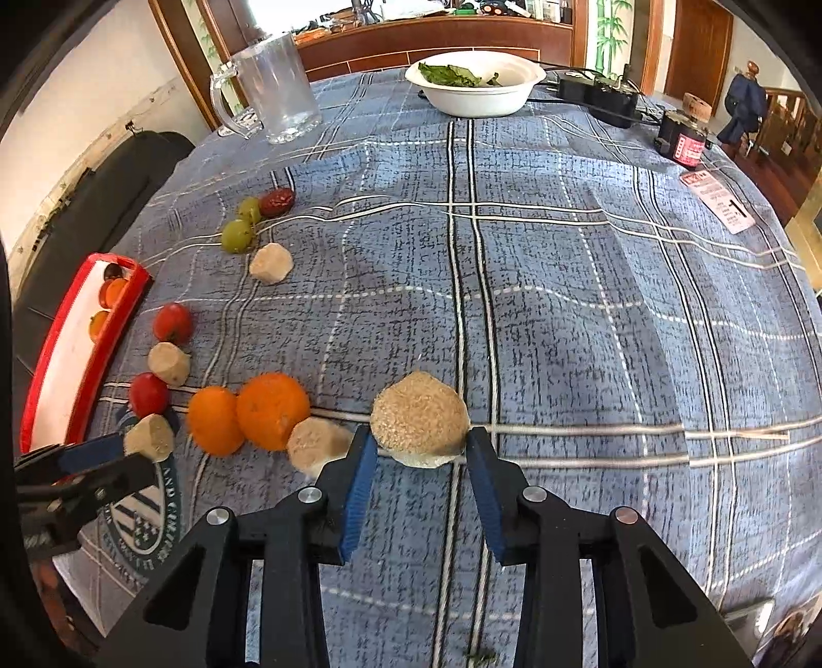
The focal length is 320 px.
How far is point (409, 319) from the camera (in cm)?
16.3
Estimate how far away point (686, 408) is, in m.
0.12
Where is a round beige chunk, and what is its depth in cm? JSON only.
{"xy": [421, 421], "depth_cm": 10.9}
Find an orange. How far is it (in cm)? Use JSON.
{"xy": [272, 402], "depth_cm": 12.6}
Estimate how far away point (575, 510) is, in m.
0.07
